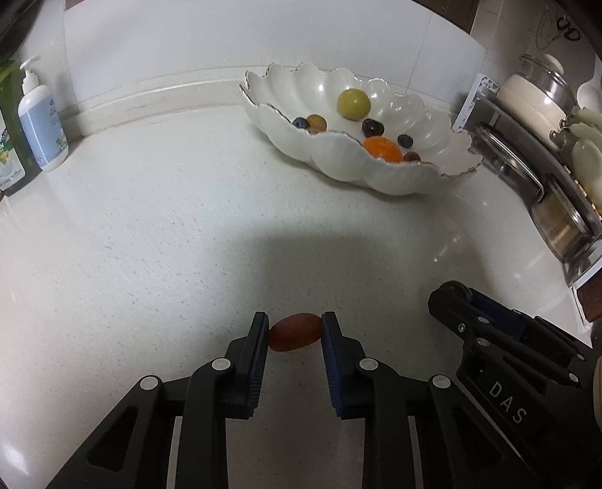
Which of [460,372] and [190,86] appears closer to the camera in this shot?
[460,372]

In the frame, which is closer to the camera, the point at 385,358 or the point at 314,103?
the point at 385,358

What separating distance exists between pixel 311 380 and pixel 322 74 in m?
0.388

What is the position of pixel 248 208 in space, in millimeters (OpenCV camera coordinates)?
(-42, -30, 194)

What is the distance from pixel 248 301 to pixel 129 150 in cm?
25.1

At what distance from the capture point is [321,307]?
5.96 inches

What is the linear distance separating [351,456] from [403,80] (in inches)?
20.87

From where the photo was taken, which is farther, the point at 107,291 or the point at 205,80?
the point at 205,80

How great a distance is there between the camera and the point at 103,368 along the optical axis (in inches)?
3.88

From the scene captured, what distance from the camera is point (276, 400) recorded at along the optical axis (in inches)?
4.43

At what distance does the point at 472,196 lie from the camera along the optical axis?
27.9cm

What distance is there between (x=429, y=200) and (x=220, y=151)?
23.6 centimetres

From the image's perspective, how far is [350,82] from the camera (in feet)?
1.046

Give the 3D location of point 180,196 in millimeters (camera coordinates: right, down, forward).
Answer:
(-105, -43, 192)

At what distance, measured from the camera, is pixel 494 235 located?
236 mm

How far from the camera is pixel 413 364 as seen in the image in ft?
0.439

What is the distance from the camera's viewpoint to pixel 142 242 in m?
0.158

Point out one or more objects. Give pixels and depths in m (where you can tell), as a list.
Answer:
- white scalloped bowl [376,174]: 0.176 m
- green dish soap bottle [0,138]
- small red oblong tomato [295,331]: 0.114 m
- white pump bottle [41,118]
